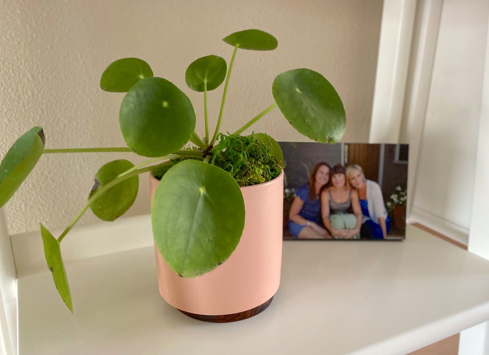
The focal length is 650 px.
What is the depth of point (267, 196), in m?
0.611
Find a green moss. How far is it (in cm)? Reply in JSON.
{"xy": [238, 160], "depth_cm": 61.0}
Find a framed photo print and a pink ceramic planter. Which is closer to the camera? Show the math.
Framed photo print: at (344, 190), depth: about 81.8 cm
Pink ceramic planter: at (240, 266), depth: about 61.5 cm
Comparison: 61.5 < 81.8
Closer: pink ceramic planter
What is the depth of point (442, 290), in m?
0.698
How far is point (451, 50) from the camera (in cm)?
86.0
